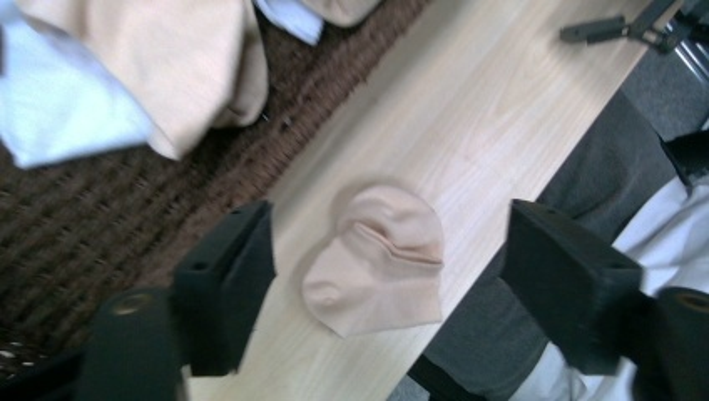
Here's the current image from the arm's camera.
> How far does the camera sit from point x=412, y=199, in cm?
26.5 centimetres
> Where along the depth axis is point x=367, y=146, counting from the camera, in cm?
25.5 centimetres
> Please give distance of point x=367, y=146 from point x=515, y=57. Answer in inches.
5.4 inches
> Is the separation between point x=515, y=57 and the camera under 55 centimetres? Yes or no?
yes
